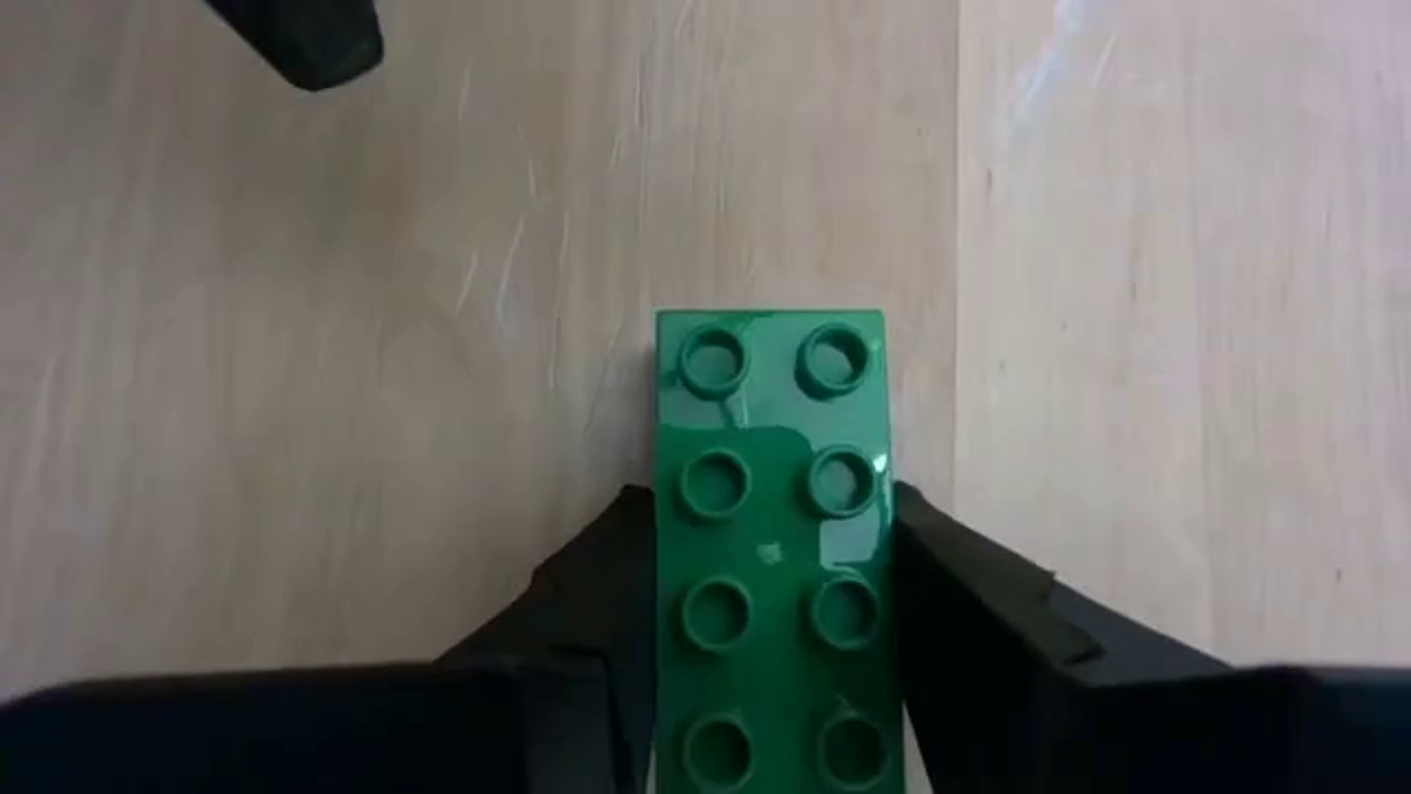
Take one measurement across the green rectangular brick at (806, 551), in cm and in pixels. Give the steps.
Actual span ≈ 2.7 cm
Endpoints: (658, 553), (890, 551)
Span in pixels = √((890 − 658)² + (553 − 551)²) = 232 px
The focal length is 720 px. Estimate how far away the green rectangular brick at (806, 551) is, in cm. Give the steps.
Distance = focal length × actual span ÷ span in pixels = 720 × 2.7 ÷ 232 = 8.4 cm
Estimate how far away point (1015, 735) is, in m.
0.065
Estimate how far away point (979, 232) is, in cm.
11.2
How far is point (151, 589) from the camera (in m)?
0.091
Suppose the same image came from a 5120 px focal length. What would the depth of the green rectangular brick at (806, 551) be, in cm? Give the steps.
Distance = focal length × actual span ÷ span in pixels = 5120 × 2.7 ÷ 232 = 59.6 cm
